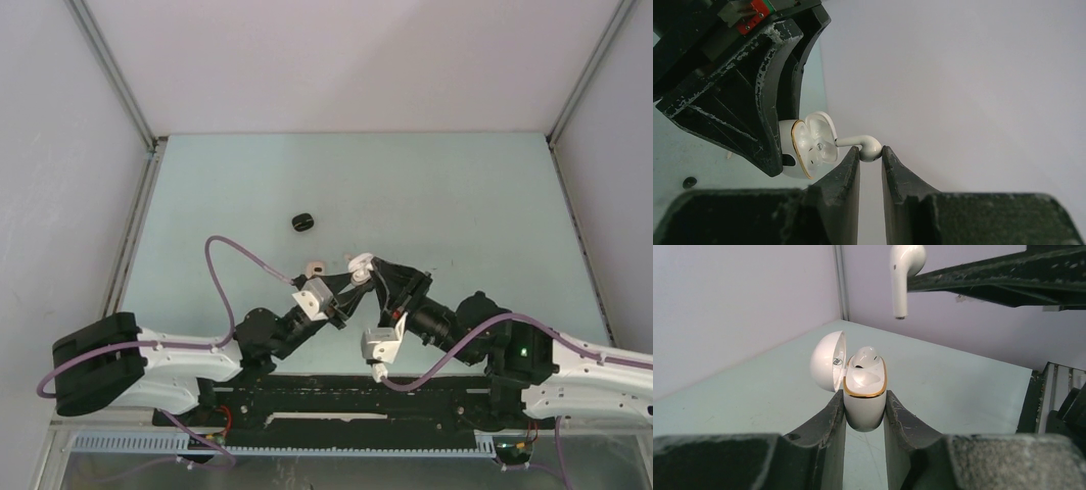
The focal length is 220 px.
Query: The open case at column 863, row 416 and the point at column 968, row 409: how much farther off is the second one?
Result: about 0.351 m
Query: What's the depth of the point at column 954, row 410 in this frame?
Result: about 0.458 m
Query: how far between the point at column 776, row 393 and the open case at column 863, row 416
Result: about 0.483 m
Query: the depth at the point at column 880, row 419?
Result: about 0.116 m
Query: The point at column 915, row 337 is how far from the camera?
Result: about 0.797 m
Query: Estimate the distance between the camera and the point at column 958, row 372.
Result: about 0.568 m
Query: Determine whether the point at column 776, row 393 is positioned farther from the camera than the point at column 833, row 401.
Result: yes
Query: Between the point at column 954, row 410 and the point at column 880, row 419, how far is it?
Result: about 0.387 m
